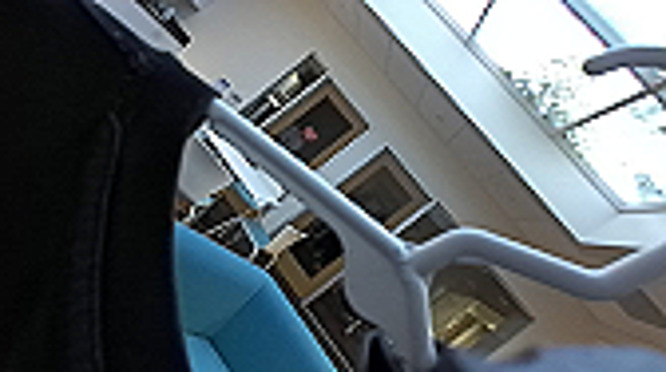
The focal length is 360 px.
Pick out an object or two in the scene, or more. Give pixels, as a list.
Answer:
- blue sofa [239,318]
- white hanger [378,259]
- black garment [81,199]

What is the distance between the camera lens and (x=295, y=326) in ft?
4.539
